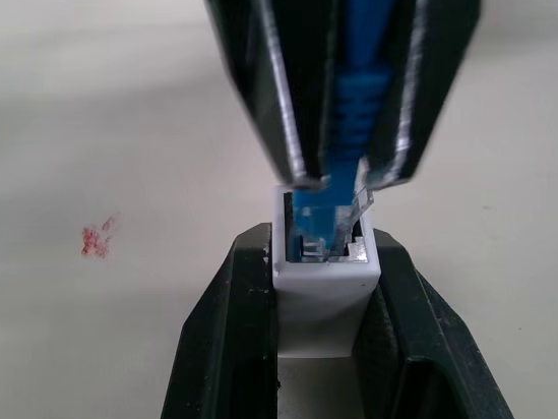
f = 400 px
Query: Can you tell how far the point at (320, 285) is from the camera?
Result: From where the picture was taken, the point at (320, 285) is about 2.7in away.
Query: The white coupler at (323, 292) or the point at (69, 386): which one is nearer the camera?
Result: Of the two, the white coupler at (323, 292) and the point at (69, 386), the one nearest the camera is the white coupler at (323, 292).
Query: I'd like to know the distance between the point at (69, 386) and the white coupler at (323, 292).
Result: Measured in 3D, the distance from the point at (69, 386) to the white coupler at (323, 292) is 2.5in.
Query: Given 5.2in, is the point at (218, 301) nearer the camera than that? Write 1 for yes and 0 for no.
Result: 1
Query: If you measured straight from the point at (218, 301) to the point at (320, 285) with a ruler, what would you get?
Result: The actual distance between the point at (218, 301) and the point at (320, 285) is close to 0.7in.
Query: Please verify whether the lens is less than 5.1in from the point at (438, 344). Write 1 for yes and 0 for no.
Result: 1
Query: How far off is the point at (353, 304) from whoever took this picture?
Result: In this image, the depth of the point at (353, 304) is roughly 2.8in.
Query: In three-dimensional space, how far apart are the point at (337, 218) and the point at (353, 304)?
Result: The vector from the point at (337, 218) to the point at (353, 304) has a length of 0.7in.
